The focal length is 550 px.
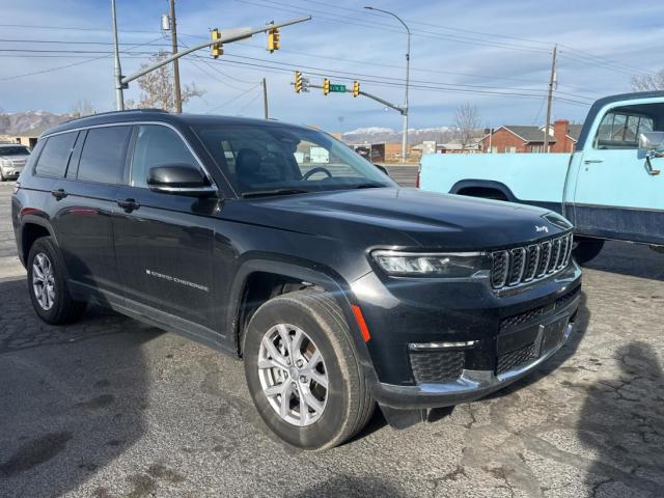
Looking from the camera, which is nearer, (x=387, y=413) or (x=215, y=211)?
(x=387, y=413)

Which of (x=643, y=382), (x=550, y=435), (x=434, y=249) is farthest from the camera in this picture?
(x=643, y=382)

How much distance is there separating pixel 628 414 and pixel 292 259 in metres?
2.26

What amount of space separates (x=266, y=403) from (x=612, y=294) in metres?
4.52

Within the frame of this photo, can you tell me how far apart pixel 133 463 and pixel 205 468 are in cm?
39

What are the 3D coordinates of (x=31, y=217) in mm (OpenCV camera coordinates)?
(-2764, -291, 5047)

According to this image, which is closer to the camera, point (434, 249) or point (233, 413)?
point (434, 249)

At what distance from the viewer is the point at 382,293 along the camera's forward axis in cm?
254

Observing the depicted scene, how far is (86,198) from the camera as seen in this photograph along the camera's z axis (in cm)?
432

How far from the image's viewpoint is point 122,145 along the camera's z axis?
4.14 meters

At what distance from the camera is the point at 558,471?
276 centimetres

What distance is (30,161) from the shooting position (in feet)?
17.6

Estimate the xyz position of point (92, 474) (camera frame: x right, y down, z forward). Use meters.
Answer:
(-1.21, 1.14, 2.77)

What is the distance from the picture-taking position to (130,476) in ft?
9.00

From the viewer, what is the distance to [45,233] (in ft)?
17.1

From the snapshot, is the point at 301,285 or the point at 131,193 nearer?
the point at 301,285

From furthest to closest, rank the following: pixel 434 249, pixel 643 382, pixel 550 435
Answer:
pixel 643 382 → pixel 550 435 → pixel 434 249

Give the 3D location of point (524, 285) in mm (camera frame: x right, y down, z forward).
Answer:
(1012, 194, 2883)

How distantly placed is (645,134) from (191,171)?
14.5 ft

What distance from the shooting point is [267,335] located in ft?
9.98

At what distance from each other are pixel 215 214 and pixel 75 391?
162cm

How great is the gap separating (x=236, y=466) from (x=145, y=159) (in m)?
2.25

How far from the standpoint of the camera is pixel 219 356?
14.2ft
